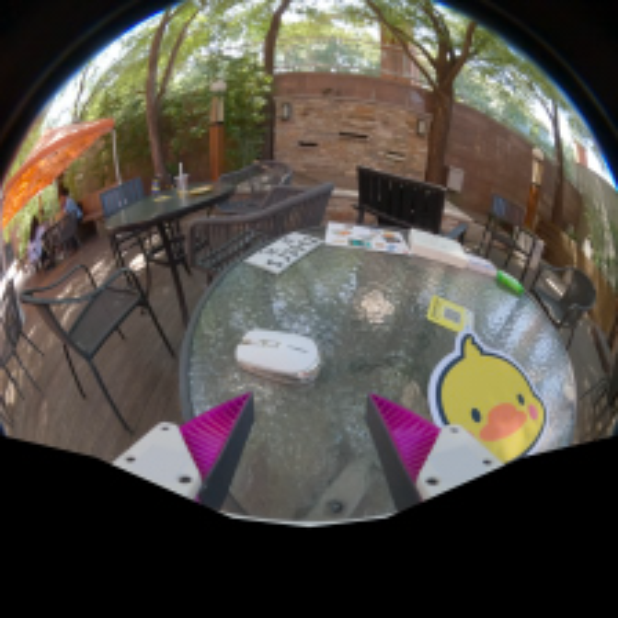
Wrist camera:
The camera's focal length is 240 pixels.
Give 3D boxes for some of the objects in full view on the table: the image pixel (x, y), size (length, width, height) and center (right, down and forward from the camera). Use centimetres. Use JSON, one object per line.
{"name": "white computer mouse", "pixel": [291, 357], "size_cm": [9.9, 5.3, 2.4], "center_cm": [-3.5, 5.4, 27.8]}

